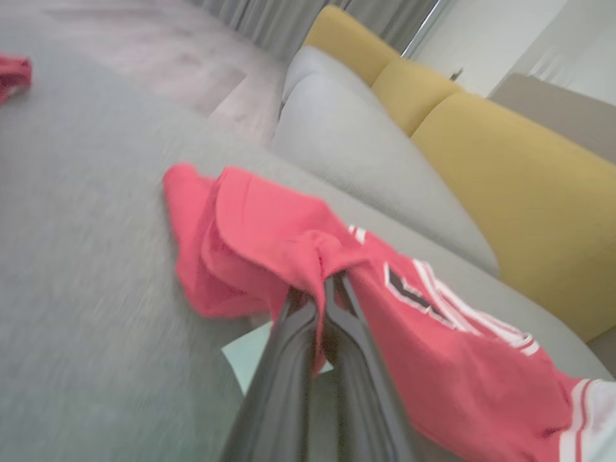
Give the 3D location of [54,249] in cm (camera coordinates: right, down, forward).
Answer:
(-11.6, 0.9, 14.4)

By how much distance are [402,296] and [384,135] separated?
85.0 centimetres

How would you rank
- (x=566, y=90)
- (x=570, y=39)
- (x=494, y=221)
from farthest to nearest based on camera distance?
1. (x=570, y=39)
2. (x=566, y=90)
3. (x=494, y=221)

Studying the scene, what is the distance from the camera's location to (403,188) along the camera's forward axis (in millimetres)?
674

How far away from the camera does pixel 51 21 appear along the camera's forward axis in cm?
116.8

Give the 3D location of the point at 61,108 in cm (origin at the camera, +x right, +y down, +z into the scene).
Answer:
(-17.4, -8.6, 22.4)

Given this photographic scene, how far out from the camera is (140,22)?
1724 mm

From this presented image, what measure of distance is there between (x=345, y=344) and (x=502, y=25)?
2.48 metres

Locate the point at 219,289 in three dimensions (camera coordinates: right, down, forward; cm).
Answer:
(-4.4, 3.0, 15.9)

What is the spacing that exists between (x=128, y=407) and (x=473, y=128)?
1359 millimetres

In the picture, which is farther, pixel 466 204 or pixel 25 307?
pixel 466 204

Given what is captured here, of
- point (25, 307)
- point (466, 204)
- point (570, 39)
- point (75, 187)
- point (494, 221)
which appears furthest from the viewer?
point (570, 39)

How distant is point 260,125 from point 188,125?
132.6 cm

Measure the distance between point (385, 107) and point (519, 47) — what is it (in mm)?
760

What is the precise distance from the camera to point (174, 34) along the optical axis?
6.277 feet

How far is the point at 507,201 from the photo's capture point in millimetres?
877

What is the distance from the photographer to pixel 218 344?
0.498ft

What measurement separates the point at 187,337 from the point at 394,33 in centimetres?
378.6

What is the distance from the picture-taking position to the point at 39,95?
22.3 centimetres

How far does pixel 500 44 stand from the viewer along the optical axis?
1.79 meters

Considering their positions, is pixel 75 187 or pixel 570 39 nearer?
pixel 75 187

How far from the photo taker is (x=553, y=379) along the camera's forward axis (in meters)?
0.23

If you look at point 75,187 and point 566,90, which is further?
point 566,90
